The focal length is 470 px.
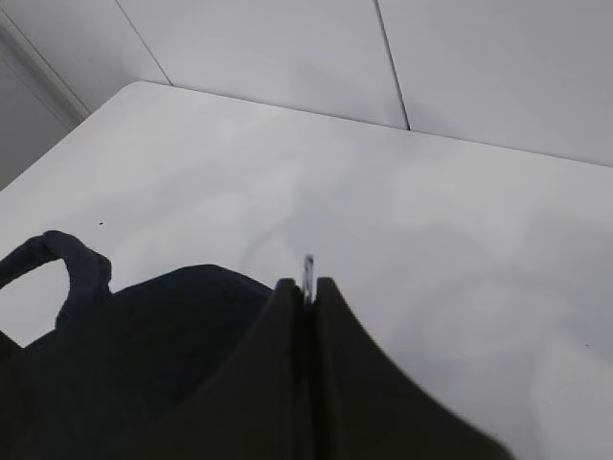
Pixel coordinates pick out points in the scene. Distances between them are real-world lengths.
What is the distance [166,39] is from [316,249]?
0.376 m

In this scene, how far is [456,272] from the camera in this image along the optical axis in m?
0.338

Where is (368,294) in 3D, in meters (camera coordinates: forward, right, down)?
(0.351, 0.044, 0.061)

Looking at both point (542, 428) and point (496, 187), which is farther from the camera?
point (496, 187)

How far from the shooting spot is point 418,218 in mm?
383

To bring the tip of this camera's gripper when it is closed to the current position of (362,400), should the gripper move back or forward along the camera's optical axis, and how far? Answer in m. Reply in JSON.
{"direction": "back", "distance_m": 0.051}

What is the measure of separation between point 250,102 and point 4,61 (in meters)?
0.684

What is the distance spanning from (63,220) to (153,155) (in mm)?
130

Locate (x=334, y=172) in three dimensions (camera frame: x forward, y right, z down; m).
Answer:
(0.454, 0.025, -0.039)

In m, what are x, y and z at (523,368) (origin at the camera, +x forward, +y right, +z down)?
(0.281, 0.127, 0.092)

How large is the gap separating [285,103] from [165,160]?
0.164m

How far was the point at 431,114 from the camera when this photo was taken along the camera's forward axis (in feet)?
1.378

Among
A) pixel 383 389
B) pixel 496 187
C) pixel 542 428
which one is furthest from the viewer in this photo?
pixel 496 187

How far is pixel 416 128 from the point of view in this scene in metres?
0.447

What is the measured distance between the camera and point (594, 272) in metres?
0.303

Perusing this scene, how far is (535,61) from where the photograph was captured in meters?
0.322

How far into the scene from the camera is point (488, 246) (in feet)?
1.125

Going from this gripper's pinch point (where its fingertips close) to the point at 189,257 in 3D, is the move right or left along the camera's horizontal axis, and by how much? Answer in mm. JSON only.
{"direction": "left", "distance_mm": 112}

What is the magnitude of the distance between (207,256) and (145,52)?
1.222ft

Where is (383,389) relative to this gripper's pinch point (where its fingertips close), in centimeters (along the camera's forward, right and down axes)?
(-4.8, 1.3, 0.2)

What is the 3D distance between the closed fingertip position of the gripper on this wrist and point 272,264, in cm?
28.6

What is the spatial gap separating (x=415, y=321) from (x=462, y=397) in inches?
2.27

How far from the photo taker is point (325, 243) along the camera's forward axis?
399mm

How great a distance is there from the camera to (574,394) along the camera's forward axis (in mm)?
263

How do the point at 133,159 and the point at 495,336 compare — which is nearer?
the point at 495,336

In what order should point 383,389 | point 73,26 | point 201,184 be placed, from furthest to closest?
point 73,26
point 201,184
point 383,389

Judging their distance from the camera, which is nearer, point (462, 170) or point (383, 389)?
point (383, 389)
